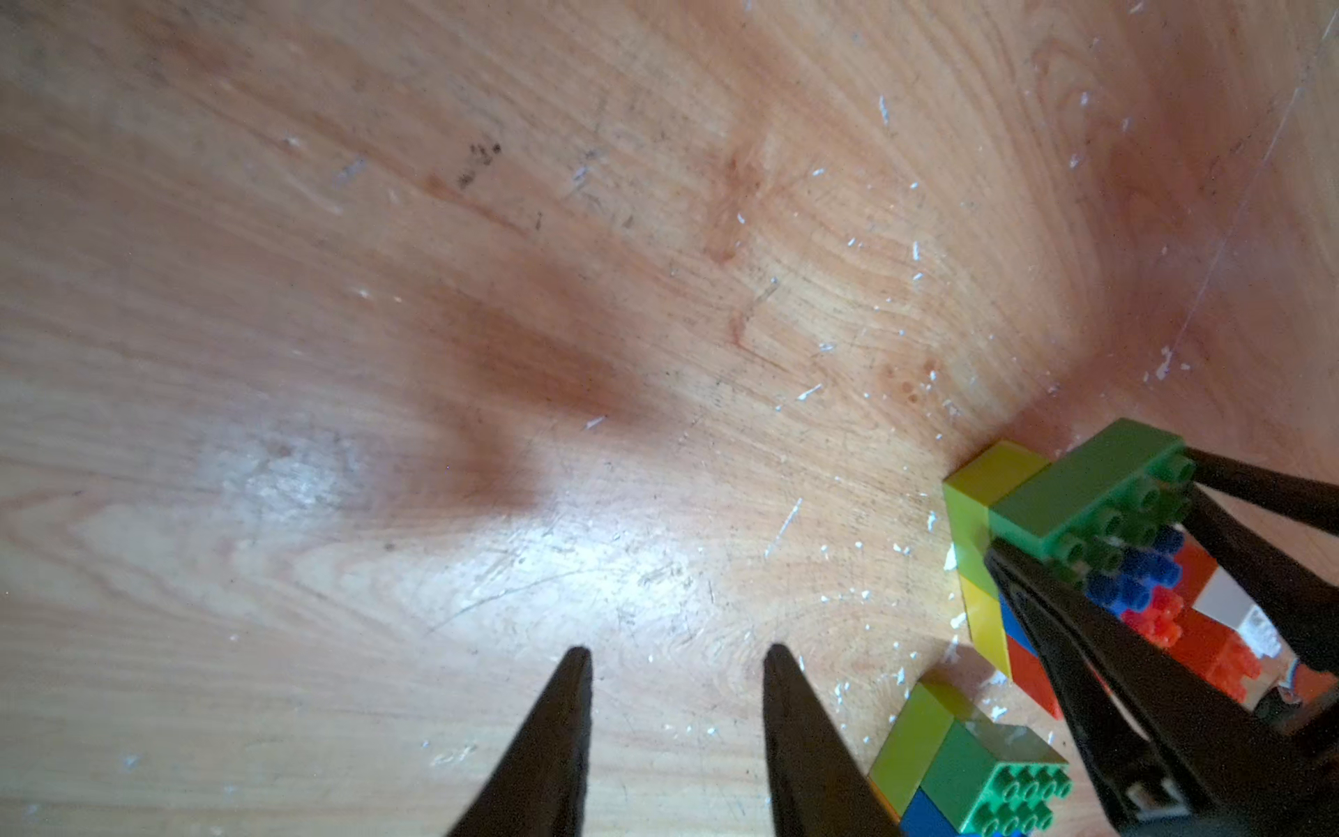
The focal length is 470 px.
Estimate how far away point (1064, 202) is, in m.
0.17
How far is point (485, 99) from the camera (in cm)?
9.3
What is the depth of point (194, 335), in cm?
8.6
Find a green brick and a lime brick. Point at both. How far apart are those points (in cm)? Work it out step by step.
Green brick: pixel (1099, 501), depth ≈ 16.1 cm
Lime brick: pixel (1001, 469), depth ≈ 17.9 cm
Gap in the image plane ≈ 2.3 cm
Depth gap = 17.9 − 16.1 = 1.8 cm
Distance = √(gap in the image plane² + depth gap²) = √(2.3² + 1.8²) = 2.9 cm
